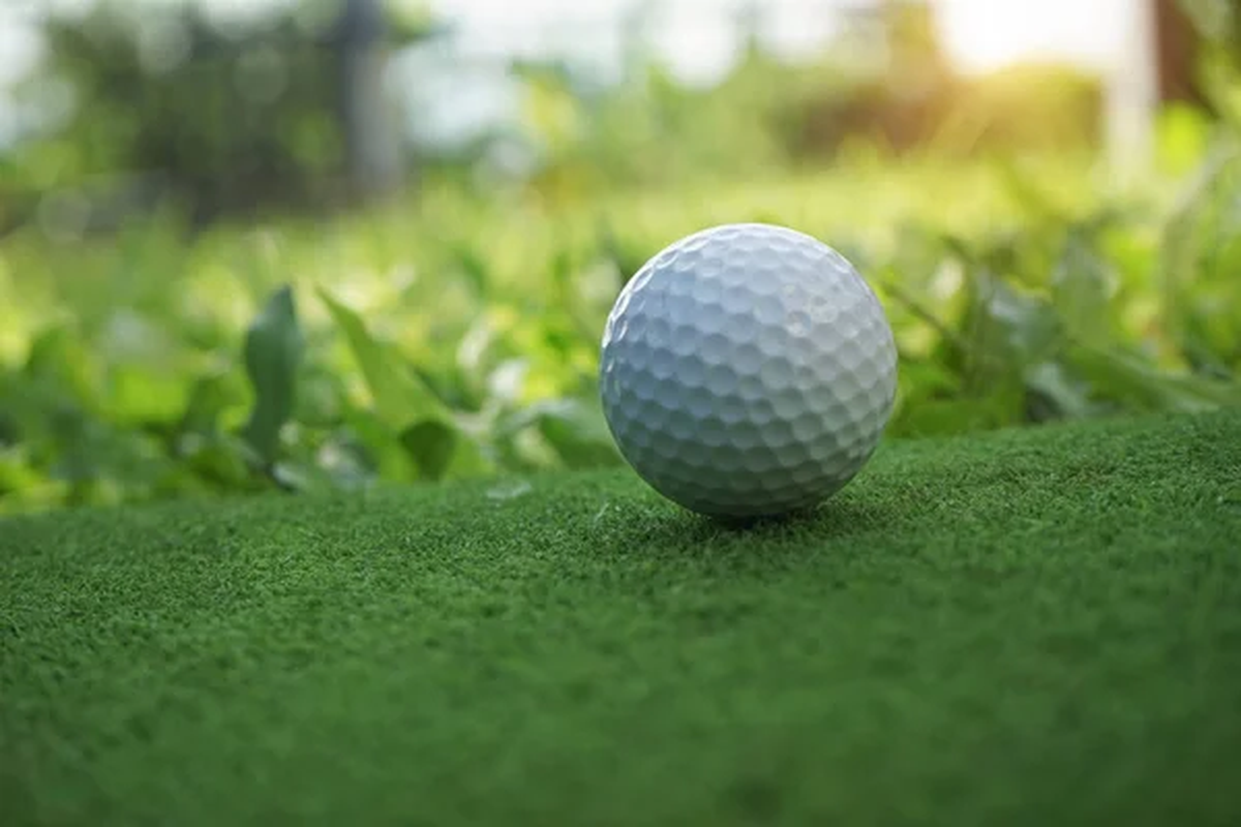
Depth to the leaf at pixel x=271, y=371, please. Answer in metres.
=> About 0.373 m from the camera.
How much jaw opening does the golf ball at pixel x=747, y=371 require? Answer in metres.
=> Approximately 0.043 m.
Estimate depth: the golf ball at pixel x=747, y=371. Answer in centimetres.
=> It's about 28.5 cm away.
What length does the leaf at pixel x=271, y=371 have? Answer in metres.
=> 0.033 m end to end.
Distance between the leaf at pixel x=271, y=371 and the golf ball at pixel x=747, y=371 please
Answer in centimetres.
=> They're about 12.1 cm apart.
